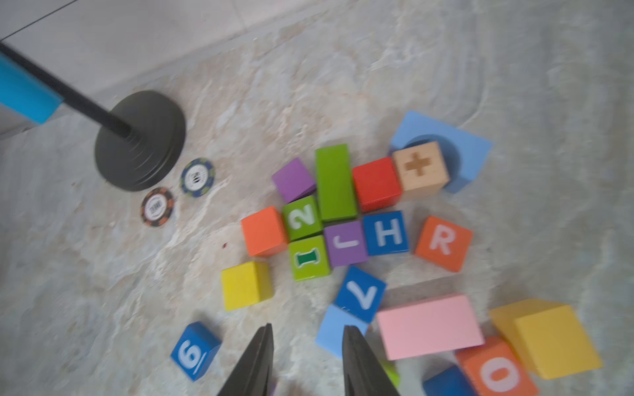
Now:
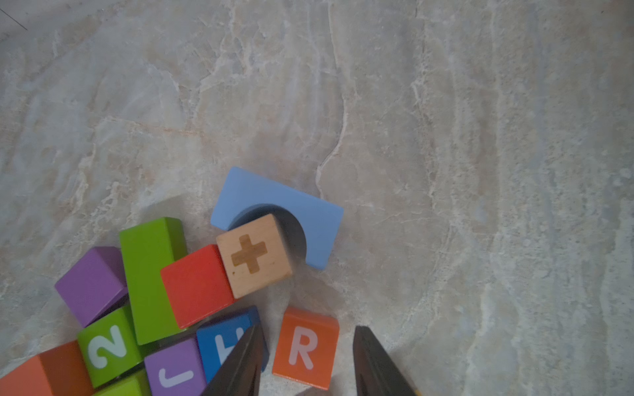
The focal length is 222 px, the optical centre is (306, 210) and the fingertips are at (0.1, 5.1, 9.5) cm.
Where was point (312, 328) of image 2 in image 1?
[451, 228]
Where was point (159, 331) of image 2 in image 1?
[338, 211]
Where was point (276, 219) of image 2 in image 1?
[439, 145]
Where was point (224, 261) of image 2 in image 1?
[398, 167]
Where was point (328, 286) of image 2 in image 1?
[458, 210]
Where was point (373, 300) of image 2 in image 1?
[497, 226]
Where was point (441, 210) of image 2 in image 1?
[568, 167]
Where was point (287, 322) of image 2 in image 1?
[430, 222]
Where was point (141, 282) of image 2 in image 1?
[329, 179]
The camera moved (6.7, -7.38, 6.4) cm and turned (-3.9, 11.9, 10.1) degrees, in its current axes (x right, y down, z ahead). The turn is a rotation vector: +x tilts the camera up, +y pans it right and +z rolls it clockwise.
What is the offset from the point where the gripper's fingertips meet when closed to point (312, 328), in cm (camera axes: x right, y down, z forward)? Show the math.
Match in image 1: (451, 228)
Lens distortion: small
Without the rotation = (451, 228) rotated by (3.9, -11.9, -10.1) degrees = (392, 193)
Shift in y = 193 - 328 = -135 px
Pixels from centre = 193 - 210 = -17 px
Depth = (focal length * move down - pixels from centre * move ahead) / shift = (222 * (-7.38) - (-17) * 6.4) / (-135) = (-1638.36 - (-108.8)) / (-135) = -1529.56 / (-135) = 11.3 cm
Right of the camera ≈ 0.3 cm
Down from the camera ≈ 5.6 cm
Offset = (right, down, depth) - fingertips = (0.3, 5.6, 11.3) - (0.1, 5.1, 9.5) = (0.2, 0.5, 1.8) cm
Between the fingers? maybe
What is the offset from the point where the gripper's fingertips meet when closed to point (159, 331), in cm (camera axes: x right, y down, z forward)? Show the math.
Match in image 1: (338, 211)
Lens distortion: small
Without the rotation = (338, 211) rotated by (3.9, -11.9, -10.1) degrees = (290, 194)
Shift in y = 194 - 331 = -137 px
Pixels from centre = 194 - 210 = -16 px
Depth = (focal length * move down - pixels from centre * move ahead) / shift = (222 * (-7.38) - (-16) * 6.4) / (-137) = (-1638.36 - (-102.4)) / (-137) = -1535.96 / (-137) = 11.2 cm
Right of the camera ≈ -7.4 cm
Down from the camera ≈ 5.7 cm
Offset = (right, down, depth) - fingertips = (-7.4, 5.7, 11.2) - (0.1, 5.1, 9.5) = (-7.5, 0.6, 1.7) cm
Between the fingers? no
